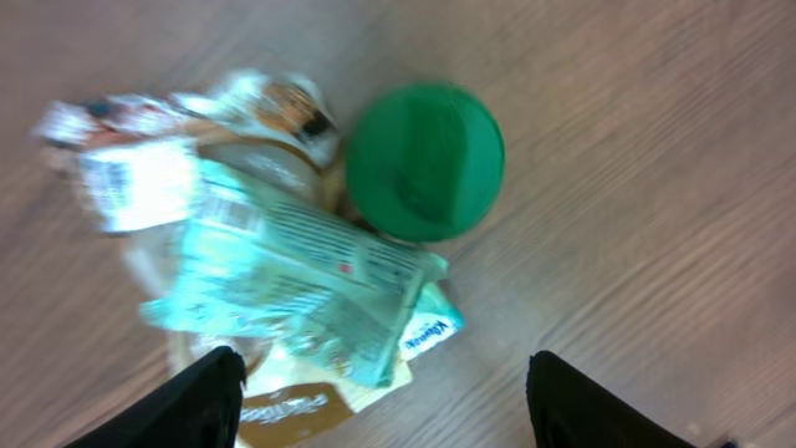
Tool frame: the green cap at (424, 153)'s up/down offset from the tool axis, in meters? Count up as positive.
0.028
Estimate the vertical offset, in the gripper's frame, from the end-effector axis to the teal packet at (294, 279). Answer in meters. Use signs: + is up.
-0.031
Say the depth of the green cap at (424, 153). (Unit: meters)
0.164
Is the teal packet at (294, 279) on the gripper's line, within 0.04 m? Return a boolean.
False
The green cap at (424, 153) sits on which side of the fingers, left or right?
right
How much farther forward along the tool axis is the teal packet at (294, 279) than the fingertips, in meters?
0.088
